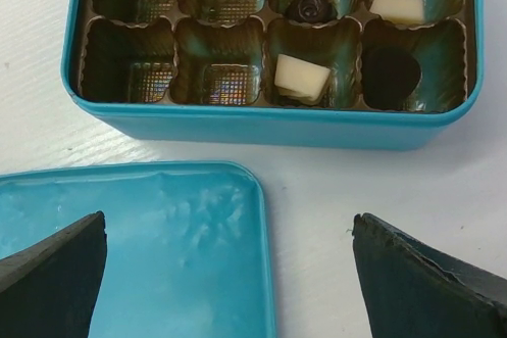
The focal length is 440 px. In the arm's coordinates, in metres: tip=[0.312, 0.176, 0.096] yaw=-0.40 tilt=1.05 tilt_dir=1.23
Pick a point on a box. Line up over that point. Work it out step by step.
Box: at (260, 126)
Where the gripper would land: (248, 229)
Offset right in the picture ~ 0.010 m
Offset up in the picture ~ 0.046 m
Picture right, in the arm's axes = (cos(yaw), sin(yaw)) = (cos(-0.40), sin(-0.40)) = (0.921, -0.389)
Picture up, in the arm's axes = (-sin(yaw), cos(yaw)) = (0.389, 0.921)
Move = offset right * picture right + offset up * picture up = 0.010 * (0.921, -0.389) + 0.046 * (0.389, 0.921) = (0.027, 0.038) m
Goal = tip + move = (0.312, 0.176) + (0.027, 0.038) = (0.339, 0.214) m
Length of the move = sqrt(0.027**2 + 0.038**2) = 0.047 m
Lined up already (within 0.02 m)? 0.047 >= 0.02, so no
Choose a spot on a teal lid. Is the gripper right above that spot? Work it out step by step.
Teal lid: at (139, 285)
Where the gripper would land: (248, 229)
Offset right in the picture ~ -0.059 m
Offset up in the picture ~ -0.029 m
Picture right, in the arm's axes = (cos(yaw), sin(yaw)) = (cos(-0.40), sin(-0.40)) = (0.921, -0.389)
Picture up, in the arm's axes = (-sin(yaw), cos(yaw)) = (0.389, 0.921)
Move = offset right * picture right + offset up * picture up = -0.059 * (0.921, -0.389) + (-0.029) * (0.389, 0.921) = (-0.066, -0.004) m
Goal = tip + move = (0.312, 0.176) + (-0.066, -0.004) = (0.246, 0.172) m
Length of the move = sqrt((-0.066)**2 + (-0.004)**2) = 0.066 m
Lined up (within 0.02 m)? 0.066 >= 0.02, so no
